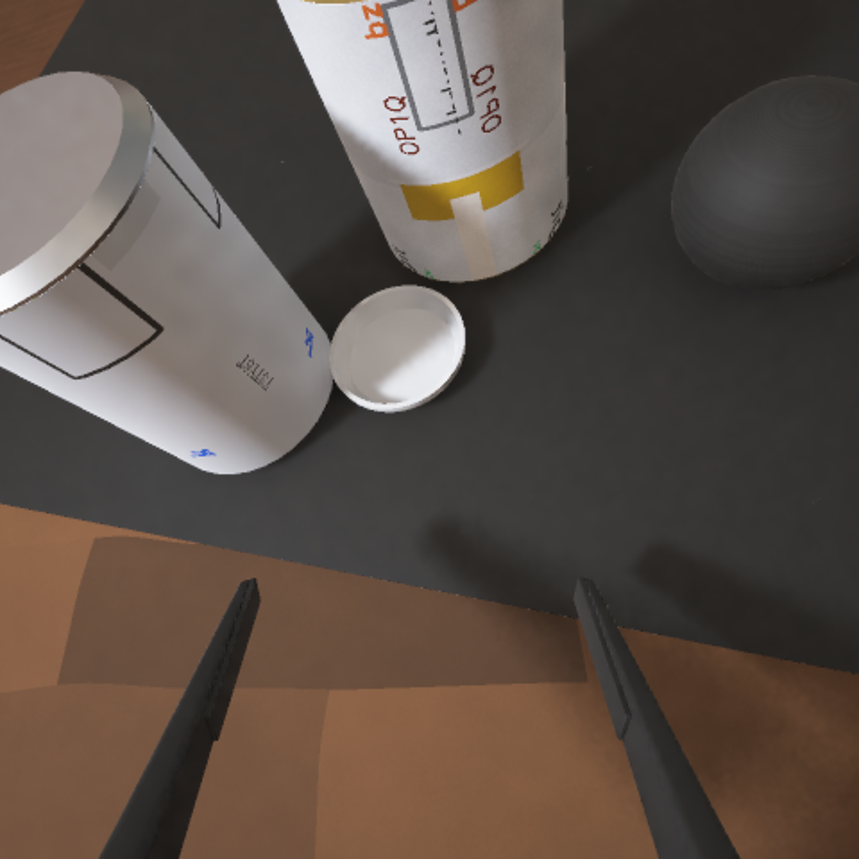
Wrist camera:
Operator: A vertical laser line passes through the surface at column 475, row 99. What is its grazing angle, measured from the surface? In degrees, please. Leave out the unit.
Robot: 0
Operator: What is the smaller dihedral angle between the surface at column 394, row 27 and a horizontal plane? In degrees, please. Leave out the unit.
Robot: 90
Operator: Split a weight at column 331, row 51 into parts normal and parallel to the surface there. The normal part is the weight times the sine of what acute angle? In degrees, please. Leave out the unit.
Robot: 0
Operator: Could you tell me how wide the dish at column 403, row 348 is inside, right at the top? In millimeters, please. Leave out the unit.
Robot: 48
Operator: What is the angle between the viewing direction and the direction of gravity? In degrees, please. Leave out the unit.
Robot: 27
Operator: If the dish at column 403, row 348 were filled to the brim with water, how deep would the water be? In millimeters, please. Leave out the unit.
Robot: 8
